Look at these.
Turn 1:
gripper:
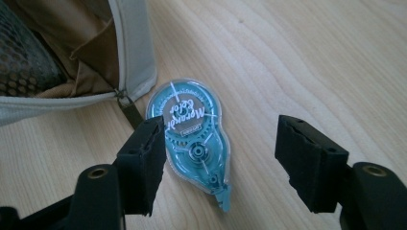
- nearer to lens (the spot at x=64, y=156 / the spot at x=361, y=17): The spot at x=64, y=156.
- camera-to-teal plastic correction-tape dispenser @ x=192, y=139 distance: 0.138 metres.
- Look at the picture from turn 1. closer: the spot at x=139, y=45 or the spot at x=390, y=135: The spot at x=139, y=45.
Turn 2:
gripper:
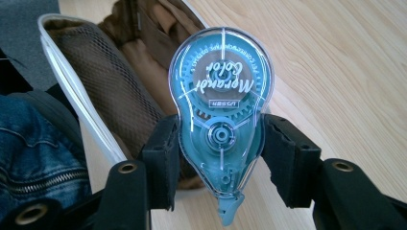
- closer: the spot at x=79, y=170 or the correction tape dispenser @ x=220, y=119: The correction tape dispenser @ x=220, y=119.
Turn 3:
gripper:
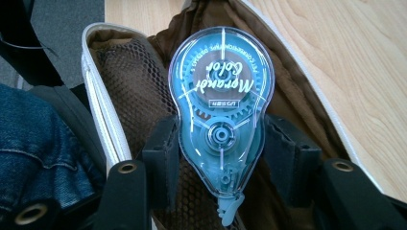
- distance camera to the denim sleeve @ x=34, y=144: 0.185 metres.
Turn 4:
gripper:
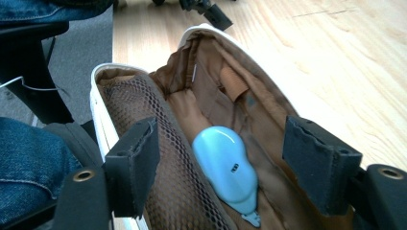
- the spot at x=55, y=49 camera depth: 1.139 metres.
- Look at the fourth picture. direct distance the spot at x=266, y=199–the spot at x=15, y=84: 0.418 metres.
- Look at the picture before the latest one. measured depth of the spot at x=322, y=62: 0.247 metres.
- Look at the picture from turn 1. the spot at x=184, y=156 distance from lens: 0.138 metres.
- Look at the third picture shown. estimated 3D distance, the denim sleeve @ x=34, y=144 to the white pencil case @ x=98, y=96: 0.119 metres.
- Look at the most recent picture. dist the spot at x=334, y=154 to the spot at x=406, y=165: 0.217 metres.
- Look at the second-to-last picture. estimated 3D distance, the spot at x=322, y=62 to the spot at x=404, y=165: 0.133 metres.
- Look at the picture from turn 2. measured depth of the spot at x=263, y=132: 0.095 metres.
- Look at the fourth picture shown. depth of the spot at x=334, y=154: 0.068 metres.
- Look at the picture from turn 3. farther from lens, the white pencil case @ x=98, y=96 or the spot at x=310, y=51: The spot at x=310, y=51.
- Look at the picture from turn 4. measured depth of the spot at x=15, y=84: 0.342 metres.
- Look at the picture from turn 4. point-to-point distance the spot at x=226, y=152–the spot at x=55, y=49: 1.329 metres.
